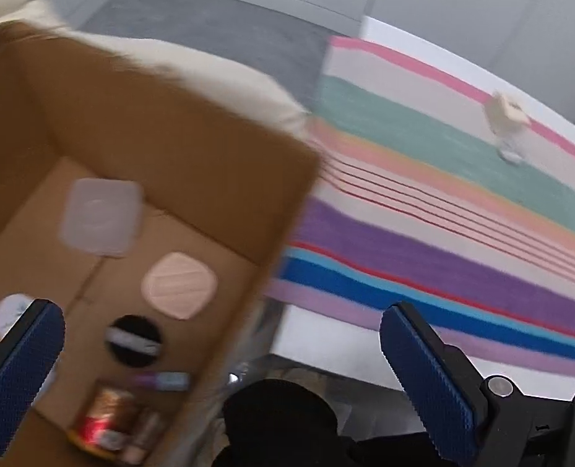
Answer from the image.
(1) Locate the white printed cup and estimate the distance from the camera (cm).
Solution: Not in view.
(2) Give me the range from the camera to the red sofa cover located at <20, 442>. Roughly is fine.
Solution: No red sofa cover visible.
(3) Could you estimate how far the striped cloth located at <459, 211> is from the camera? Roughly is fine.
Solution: 44 cm.
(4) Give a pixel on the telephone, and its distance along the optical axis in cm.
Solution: No telephone visible.
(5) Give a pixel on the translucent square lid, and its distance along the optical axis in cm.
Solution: <100, 216>, 36 cm
